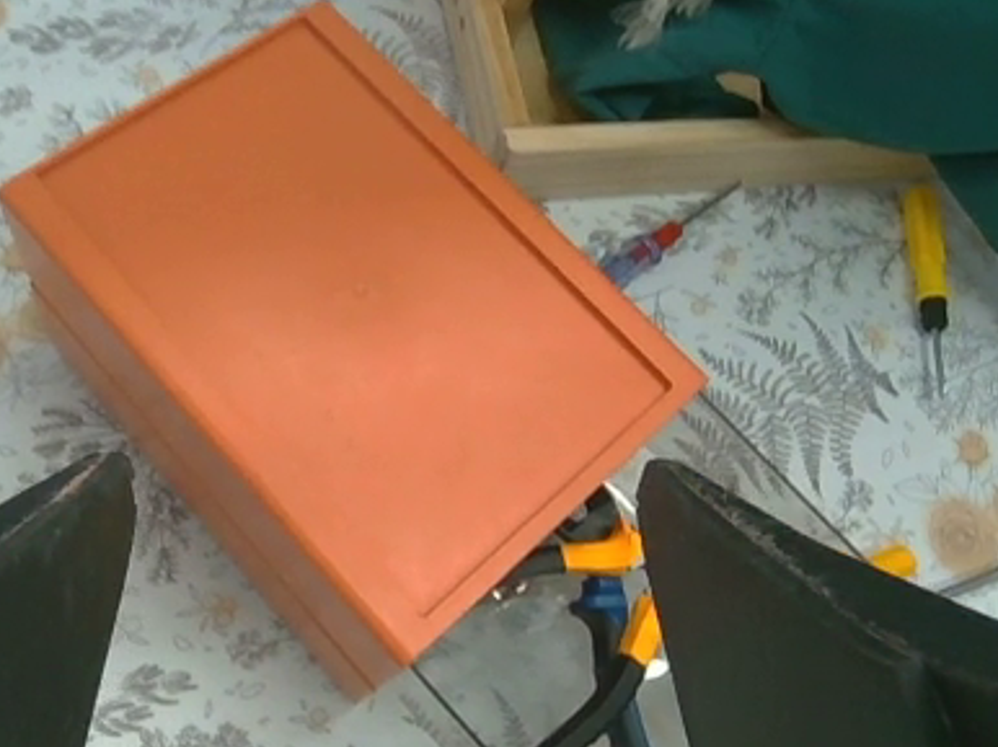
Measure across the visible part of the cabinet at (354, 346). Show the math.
Real size: about 22.8 cm
Edge pixels: (137, 110), (535, 544)
Size in the image = sqrt((535 - 137)^2 + (544 - 110)^2) = 589 px
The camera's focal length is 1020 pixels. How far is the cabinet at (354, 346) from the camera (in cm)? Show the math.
Distance = focal length * real size / size in the image = 1020 * 22.8 / 589 = 39.5 cm
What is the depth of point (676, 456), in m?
0.542
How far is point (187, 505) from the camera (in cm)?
48.4
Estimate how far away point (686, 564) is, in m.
0.128
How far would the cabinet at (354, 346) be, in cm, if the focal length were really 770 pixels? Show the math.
Distance = focal length * real size / size in the image = 770 * 22.8 / 589 = 29.8 cm
